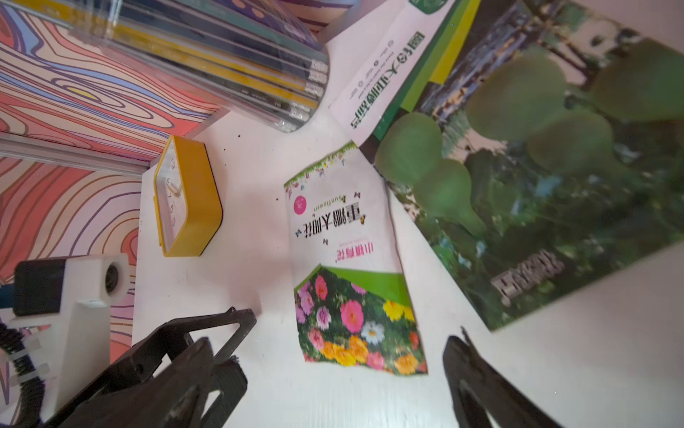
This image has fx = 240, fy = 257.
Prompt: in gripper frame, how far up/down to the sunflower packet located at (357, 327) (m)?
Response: 0.058 meters down

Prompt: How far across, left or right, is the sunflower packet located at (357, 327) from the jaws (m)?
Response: 0.018 meters right

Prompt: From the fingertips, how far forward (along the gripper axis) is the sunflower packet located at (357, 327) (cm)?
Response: 5.8 centimeters

